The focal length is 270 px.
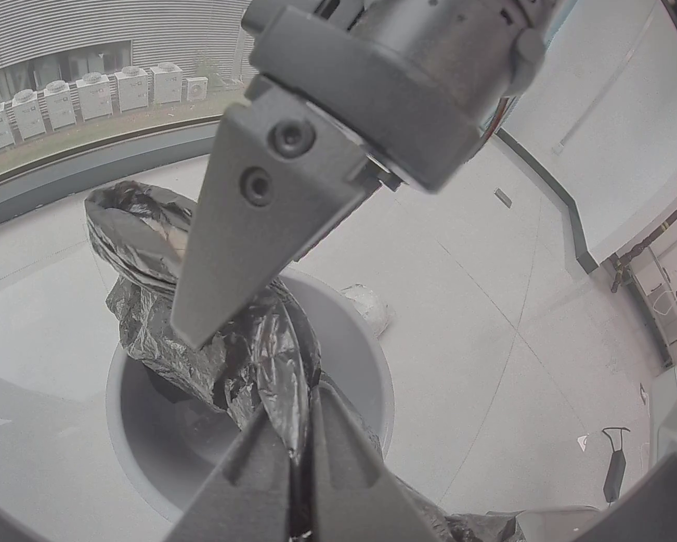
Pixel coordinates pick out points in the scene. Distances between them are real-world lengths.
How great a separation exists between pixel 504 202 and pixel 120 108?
1566mm

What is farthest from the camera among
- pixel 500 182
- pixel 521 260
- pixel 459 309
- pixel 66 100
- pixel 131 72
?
pixel 500 182

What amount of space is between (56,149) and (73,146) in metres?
0.04

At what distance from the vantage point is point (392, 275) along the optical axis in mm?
639

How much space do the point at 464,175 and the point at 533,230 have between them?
48.6 centimetres

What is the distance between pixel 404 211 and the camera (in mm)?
807

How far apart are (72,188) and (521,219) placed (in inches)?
68.22

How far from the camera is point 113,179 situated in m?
0.43

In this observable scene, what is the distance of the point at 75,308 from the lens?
0.30 m

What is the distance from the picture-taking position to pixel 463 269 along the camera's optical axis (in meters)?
0.78

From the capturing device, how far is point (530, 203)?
1492 millimetres

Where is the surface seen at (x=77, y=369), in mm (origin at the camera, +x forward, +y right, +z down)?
(271, -371, 157)

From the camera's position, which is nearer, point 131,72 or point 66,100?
point 66,100

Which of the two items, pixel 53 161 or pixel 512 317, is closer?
pixel 53 161

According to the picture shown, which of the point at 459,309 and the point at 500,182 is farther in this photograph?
the point at 500,182

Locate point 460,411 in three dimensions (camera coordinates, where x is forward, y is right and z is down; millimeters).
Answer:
(526, 263, 295)

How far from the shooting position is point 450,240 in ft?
2.74

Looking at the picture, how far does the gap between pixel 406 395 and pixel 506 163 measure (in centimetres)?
195.7

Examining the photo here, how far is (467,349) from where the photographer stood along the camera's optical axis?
0.62 m

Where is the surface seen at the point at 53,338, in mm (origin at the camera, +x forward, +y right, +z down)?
(267, -425, 116)

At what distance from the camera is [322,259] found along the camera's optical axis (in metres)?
0.57

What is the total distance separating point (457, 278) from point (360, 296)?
37.8cm

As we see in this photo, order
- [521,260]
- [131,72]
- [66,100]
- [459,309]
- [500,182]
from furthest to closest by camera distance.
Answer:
[500,182] > [521,260] > [459,309] > [131,72] > [66,100]
